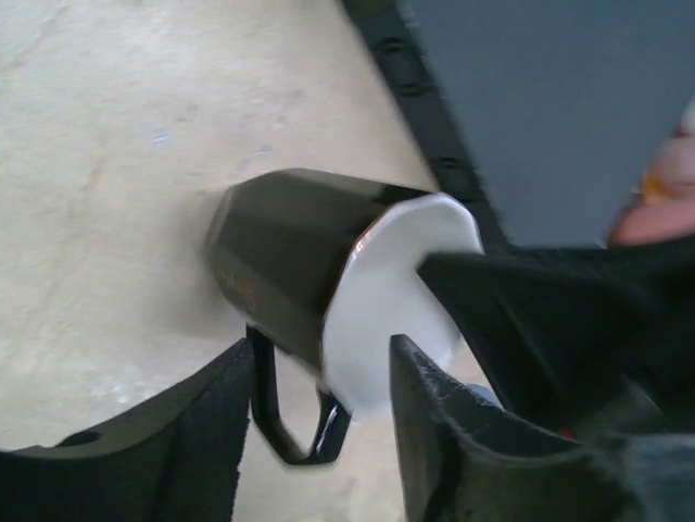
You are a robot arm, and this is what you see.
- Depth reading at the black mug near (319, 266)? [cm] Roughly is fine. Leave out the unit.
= 15
